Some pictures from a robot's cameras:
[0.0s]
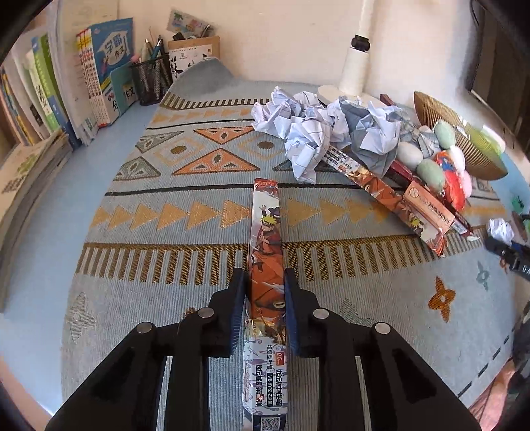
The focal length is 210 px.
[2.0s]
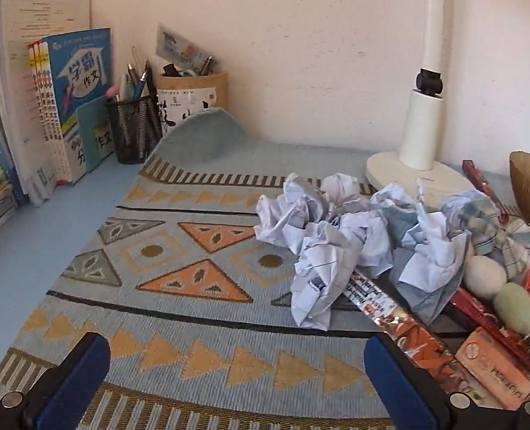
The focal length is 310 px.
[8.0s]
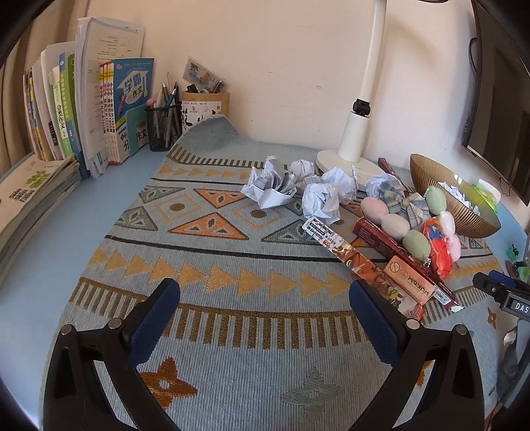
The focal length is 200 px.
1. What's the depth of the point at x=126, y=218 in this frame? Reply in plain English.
Depth: 205mm.
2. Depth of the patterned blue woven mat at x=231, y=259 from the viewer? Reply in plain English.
Its depth is about 184mm.
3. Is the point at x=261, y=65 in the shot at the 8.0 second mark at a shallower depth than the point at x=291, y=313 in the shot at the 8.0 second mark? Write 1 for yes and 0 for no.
0
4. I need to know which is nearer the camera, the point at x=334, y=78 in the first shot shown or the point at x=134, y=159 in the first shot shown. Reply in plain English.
The point at x=134, y=159 in the first shot shown is nearer.
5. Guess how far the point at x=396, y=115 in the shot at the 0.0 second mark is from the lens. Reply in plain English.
Looks like 209mm.
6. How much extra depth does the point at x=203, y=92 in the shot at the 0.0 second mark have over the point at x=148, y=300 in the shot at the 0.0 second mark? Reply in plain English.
Just about 192mm.
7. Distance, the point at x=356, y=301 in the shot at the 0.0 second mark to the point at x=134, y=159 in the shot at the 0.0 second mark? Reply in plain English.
Just about 261mm.
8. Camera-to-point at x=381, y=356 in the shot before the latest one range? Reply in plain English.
That's 91mm.
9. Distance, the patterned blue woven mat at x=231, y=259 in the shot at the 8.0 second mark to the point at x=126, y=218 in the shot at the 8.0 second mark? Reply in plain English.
Straight line: 140mm.
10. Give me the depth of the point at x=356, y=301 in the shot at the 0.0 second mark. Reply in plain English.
It's roughly 119mm from the lens.
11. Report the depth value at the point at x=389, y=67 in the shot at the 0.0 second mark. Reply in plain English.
About 316mm from the camera.
